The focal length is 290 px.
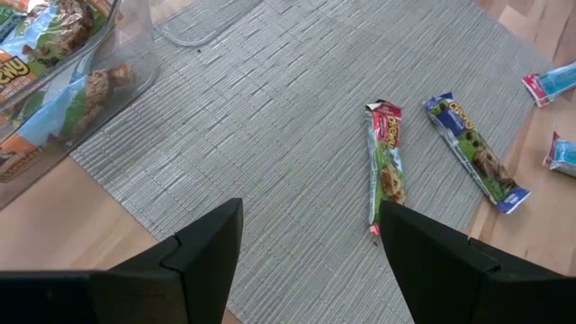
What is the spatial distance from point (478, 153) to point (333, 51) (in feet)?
0.65

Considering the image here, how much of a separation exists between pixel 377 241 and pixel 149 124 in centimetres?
24.3

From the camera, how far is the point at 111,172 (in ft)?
0.83

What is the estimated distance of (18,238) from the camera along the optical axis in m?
0.23

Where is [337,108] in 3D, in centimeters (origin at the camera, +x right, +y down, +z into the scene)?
(5.2, -6.2, 31.9)

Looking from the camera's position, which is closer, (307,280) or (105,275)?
(105,275)

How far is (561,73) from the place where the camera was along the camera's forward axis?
0.40 meters

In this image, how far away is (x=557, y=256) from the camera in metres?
0.31

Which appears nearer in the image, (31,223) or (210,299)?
(210,299)

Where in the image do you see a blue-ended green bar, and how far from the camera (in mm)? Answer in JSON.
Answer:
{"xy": [472, 148], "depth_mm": 318}

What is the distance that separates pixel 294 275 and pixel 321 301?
0.104 ft

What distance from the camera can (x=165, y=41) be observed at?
1.008 ft

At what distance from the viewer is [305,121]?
1.002 ft

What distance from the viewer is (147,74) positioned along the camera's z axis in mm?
289

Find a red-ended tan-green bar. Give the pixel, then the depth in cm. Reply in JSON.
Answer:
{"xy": [387, 162], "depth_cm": 28.9}

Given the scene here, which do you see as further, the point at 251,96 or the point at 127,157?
the point at 251,96

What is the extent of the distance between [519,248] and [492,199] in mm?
58

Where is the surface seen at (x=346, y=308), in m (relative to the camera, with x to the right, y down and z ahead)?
(0.049, 0.125, 0.252)

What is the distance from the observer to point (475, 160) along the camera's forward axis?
0.32 meters
